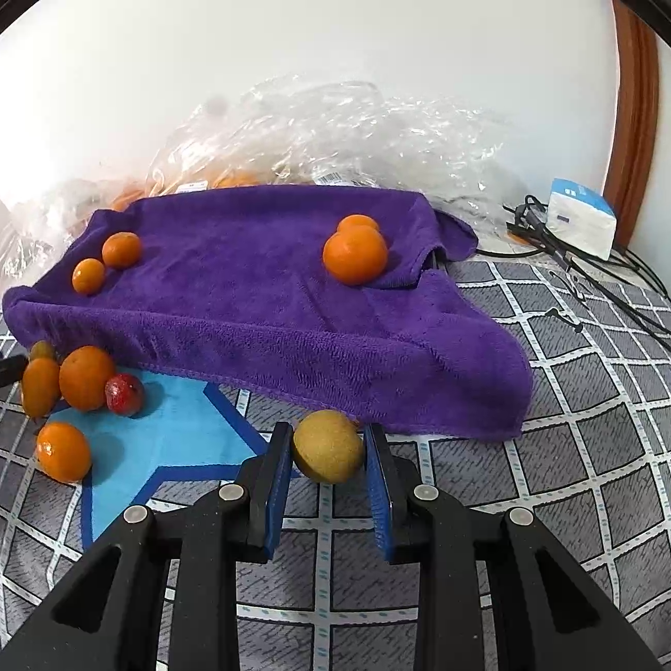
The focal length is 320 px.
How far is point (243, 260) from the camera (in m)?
0.240
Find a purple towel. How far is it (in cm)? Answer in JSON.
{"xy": [270, 309], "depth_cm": 19.6}
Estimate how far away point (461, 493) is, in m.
0.115
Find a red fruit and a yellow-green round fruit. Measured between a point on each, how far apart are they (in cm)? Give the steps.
Red fruit: pixel (123, 395), depth ≈ 13.8 cm
Yellow-green round fruit: pixel (327, 453), depth ≈ 10.3 cm
Gap in the image plane ≈ 10.5 cm
Depth gap = 13.8 - 10.3 = 3.5 cm
Straight-line distance = √(gap in the image plane² + depth gap²) = √(10.5² + 3.5²) = 11.1 cm
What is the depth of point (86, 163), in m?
0.371
